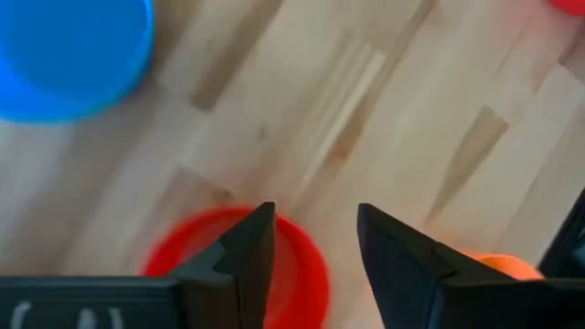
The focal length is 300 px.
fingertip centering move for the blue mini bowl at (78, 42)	Left 16 cm, then up 7 cm.
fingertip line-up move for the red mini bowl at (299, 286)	Left 1 cm, then down 12 cm.
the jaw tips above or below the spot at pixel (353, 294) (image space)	Above.
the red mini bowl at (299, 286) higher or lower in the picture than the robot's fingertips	Lower.
